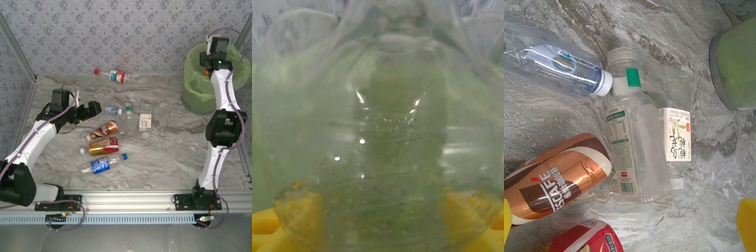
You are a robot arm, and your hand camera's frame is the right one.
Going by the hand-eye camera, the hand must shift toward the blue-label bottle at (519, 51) up.
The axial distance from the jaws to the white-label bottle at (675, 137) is 236 mm.
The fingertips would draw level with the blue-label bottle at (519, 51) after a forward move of 144 mm.
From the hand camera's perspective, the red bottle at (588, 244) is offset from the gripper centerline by 129 mm down.
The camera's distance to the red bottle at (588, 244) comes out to 223 mm.
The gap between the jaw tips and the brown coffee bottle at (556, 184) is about 131 mm.
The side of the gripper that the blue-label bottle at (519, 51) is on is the left.
